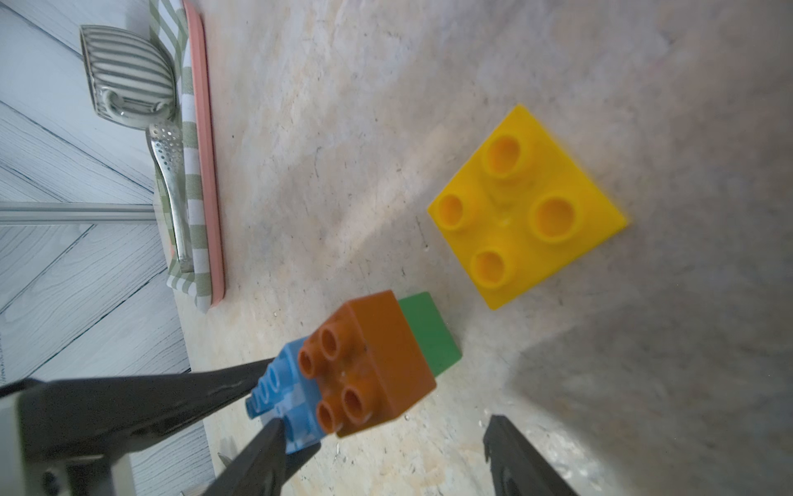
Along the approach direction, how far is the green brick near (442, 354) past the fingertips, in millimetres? 21 millimetres.
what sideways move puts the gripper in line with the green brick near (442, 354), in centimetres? 1.9 centimetres to the right.
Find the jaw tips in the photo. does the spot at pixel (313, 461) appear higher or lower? Lower.
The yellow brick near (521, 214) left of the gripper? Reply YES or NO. NO.
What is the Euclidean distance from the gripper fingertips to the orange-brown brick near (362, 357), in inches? 1.4 inches.
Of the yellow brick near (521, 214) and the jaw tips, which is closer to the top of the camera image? The yellow brick near (521, 214).
